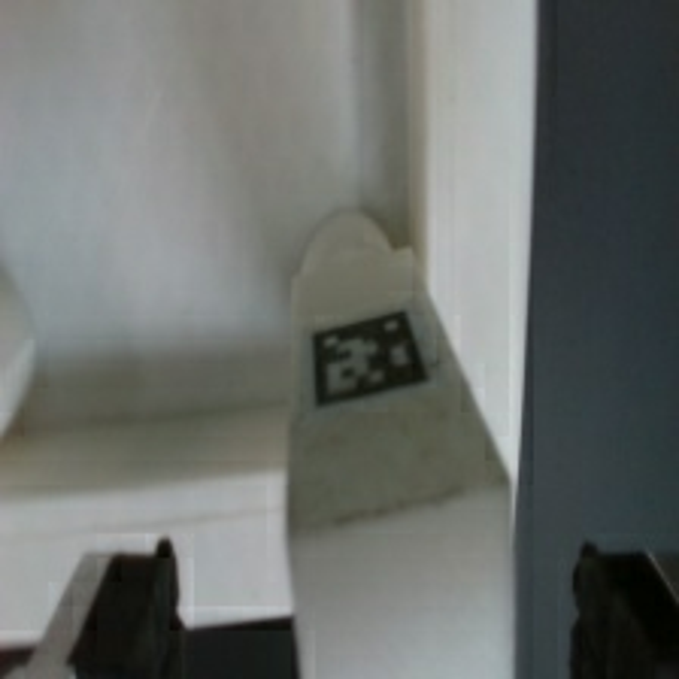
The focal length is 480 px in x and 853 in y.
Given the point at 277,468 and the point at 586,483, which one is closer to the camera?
the point at 277,468

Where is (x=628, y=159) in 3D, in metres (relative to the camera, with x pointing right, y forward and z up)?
(0.091, 0.154, 0.032)

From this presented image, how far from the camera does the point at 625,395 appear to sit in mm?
171

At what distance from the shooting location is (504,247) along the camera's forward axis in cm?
12.6

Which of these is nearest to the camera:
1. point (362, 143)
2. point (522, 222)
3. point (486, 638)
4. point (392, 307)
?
point (486, 638)

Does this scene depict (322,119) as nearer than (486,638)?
No

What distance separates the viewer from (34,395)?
15.4 cm

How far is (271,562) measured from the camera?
140mm

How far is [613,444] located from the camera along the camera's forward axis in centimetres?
17.4

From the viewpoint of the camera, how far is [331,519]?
65 mm

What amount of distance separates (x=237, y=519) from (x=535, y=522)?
4.29 inches

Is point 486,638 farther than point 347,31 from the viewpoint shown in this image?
No

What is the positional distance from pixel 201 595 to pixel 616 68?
0.507 feet

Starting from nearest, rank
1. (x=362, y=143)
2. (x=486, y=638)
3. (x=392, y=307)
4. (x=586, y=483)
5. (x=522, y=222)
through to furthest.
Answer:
(x=486, y=638) < (x=392, y=307) < (x=522, y=222) < (x=362, y=143) < (x=586, y=483)

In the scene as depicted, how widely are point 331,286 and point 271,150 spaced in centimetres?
3.9

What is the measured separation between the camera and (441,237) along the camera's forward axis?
0.125 m

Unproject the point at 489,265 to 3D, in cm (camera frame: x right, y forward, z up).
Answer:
(3.8, 12.7, 1.0)

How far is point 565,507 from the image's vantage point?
17.7 cm

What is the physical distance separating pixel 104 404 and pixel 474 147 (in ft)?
0.401

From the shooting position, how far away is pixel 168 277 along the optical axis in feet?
0.489

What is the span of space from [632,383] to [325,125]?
0.391 ft

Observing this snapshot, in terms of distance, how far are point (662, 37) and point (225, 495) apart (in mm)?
153

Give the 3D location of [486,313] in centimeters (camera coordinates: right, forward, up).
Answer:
(3.8, 12.9, 0.3)
